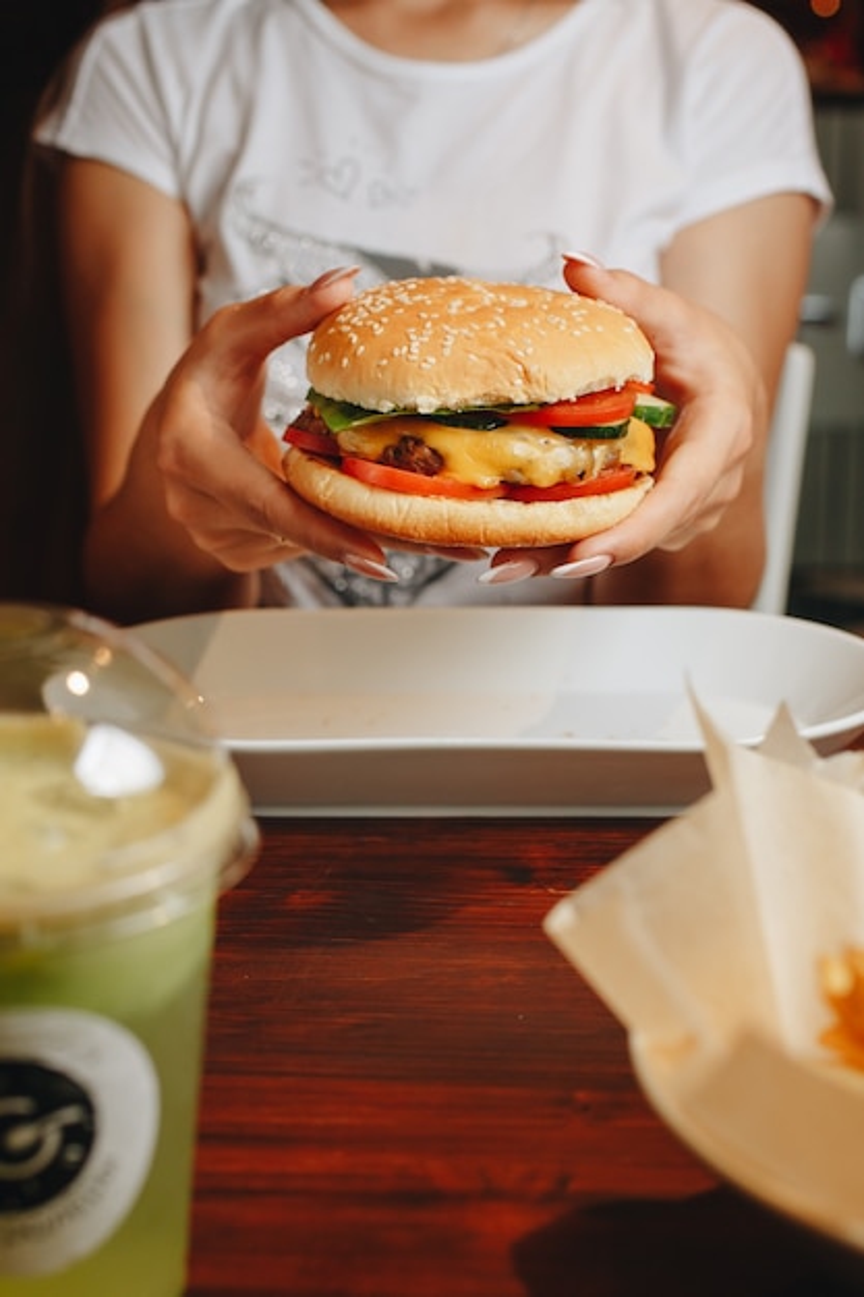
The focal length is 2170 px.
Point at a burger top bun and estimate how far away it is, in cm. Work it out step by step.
Pixel: (473, 347)
Opposite edges: (311, 351), (647, 342)
Apparent span = sqrt((647 - 311)^2 + (351 - 342)^2) = 336 px
Real span ≈ 11.0 cm
Distance from the camera = focal length * real span / apparent span = 2170 * 11.0 / 336 = 71.0 cm
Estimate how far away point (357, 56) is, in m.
0.94
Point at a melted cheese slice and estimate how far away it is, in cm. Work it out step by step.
Pixel: (508, 452)
Opposite edges: (338, 440), (653, 460)
Apparent span = sqrt((653 - 338)^2 + (460 - 440)^2) = 316 px
Real span ≈ 10.4 cm
Distance from the camera = focal length * real span / apparent span = 2170 * 10.4 / 316 = 71.4 cm
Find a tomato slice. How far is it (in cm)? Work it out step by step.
Pixel: (415, 481)
Opposite edges: (342, 467), (500, 496)
Apparent span = sqrt((500 - 342)^2 + (496 - 467)^2) = 161 px
Real span ≈ 5.2 cm
Distance from the camera = focal length * real span / apparent span = 2170 * 5.2 / 161 = 70.1 cm
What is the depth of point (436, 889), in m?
0.58
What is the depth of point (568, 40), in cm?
94.2
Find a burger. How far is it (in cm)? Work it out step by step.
Pixel: (475, 413)
Opposite edges: (297, 417), (674, 413)
Apparent span = sqrt((674 - 297)^2 + (417 - 413)^2) = 377 px
Real span ≈ 12.4 cm
Distance from the camera = focal length * real span / apparent span = 2170 * 12.4 / 377 = 71.4 cm
